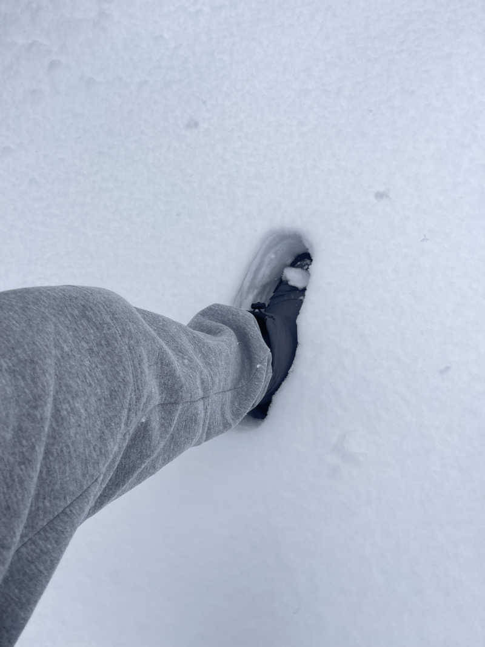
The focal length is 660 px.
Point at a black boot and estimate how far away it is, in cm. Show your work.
Position in the image: (281, 325)
Opposite edges: (262, 417), (298, 254)
Size in pixels = √((298 - 262)² + (417 - 254)²) = 167 px
Actual size ≈ 28.0 cm
Distance = focal length · actual size / size in pixels = 660 · 28.0 / 167 = 110.7 cm
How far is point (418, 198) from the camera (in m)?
1.10
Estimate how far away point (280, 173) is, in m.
1.16
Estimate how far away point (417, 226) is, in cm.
109.2
